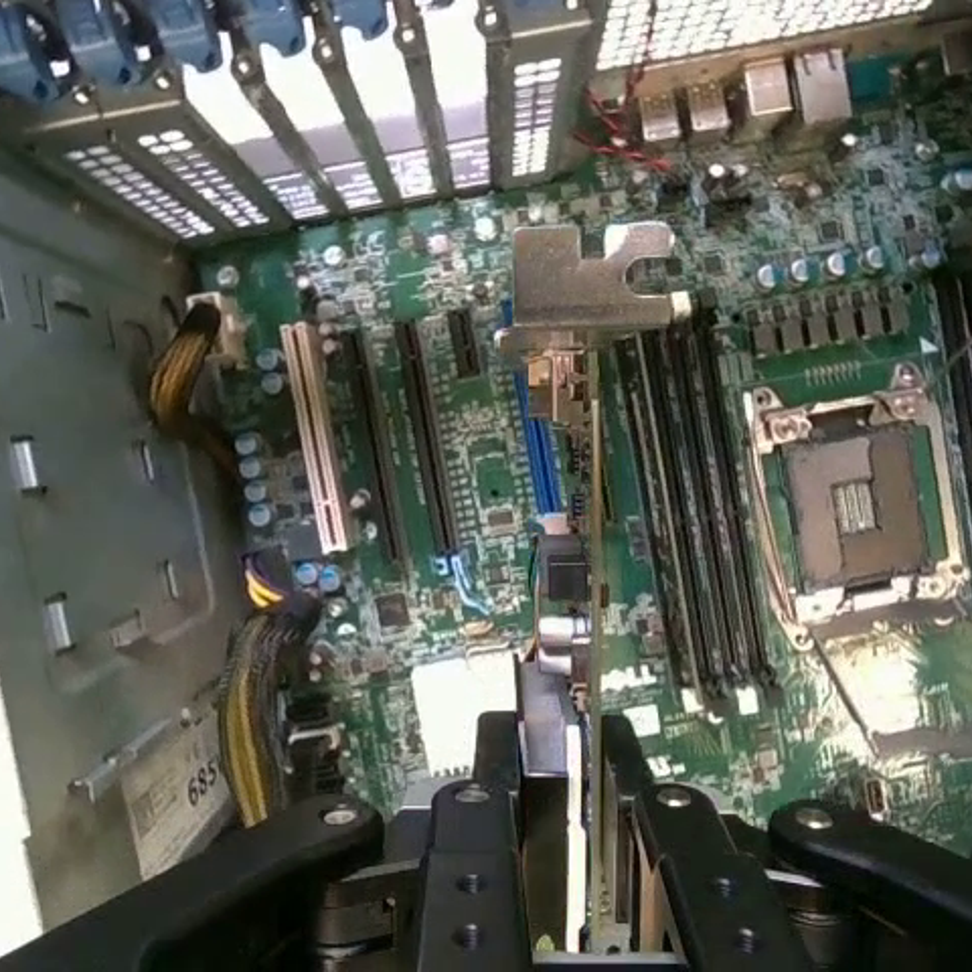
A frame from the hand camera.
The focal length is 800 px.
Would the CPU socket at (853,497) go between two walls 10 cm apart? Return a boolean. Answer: true
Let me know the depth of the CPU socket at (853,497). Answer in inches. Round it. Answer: Looks like 12 in.
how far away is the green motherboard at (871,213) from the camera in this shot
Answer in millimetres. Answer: It's roughly 300 mm from the lens.
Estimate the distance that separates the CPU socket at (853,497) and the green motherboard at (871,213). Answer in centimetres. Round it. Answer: My estimate is 11 cm.
